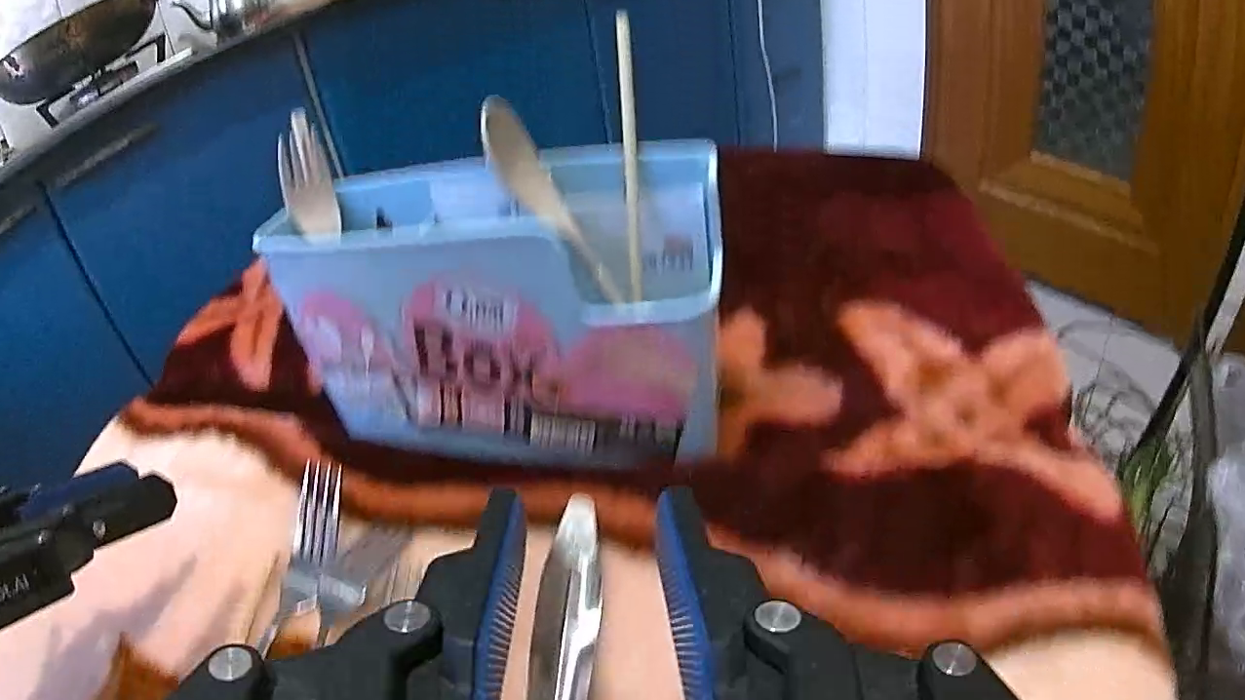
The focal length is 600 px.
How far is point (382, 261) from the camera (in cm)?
20.6
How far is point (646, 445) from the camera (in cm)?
24.0
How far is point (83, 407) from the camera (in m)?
0.603
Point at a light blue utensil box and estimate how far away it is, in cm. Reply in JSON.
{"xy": [462, 333], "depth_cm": 21.9}
